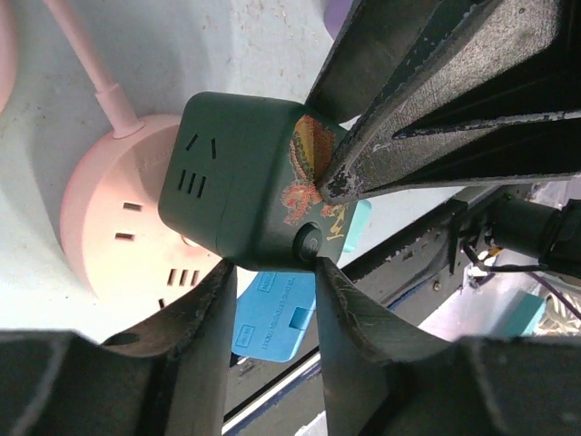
The pink round socket near column 111, row 237 farther than the surface at column 281, row 262 by? Tell me briefly.
About 21 mm.
Depth reading at the small round button near column 307, row 243? Tell me briefly.
About 136 mm.
Distance from the pink round socket near column 111, row 237 to the light-blue adapter near column 270, row 309? Tell me briefly.
Roughly 118 mm in a straight line.
Tell me the distance from the viewpoint to the light-blue adapter near column 270, row 309. Tell me briefly.
Approximately 243 mm.
What's the distance from my viewpoint to the surface at column 542, row 302? Tell me briefly.
Roughly 697 mm from the viewpoint.
Verify: the surface at column 98, row 186 has smaller depth from the camera than the surface at column 529, row 328. Write 1 for yes and 0 for no.
1
